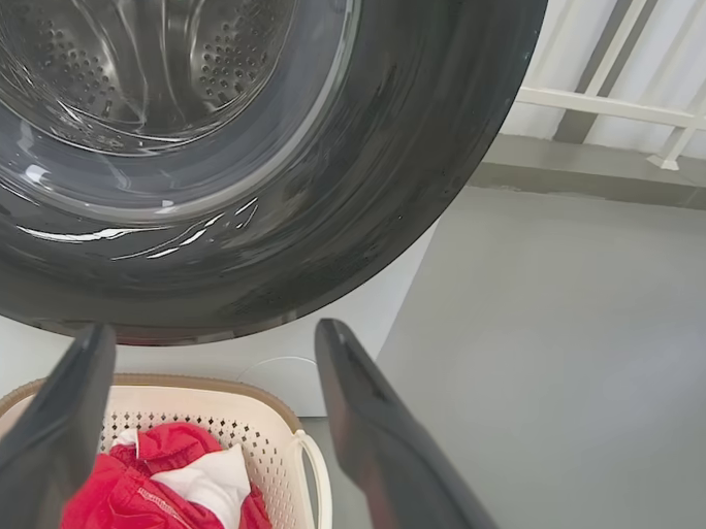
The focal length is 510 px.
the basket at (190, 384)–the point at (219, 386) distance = 2.9 centimeters
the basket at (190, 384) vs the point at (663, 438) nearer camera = the basket at (190, 384)
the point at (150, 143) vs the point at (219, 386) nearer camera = the point at (150, 143)
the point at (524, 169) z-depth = 150.6 centimeters
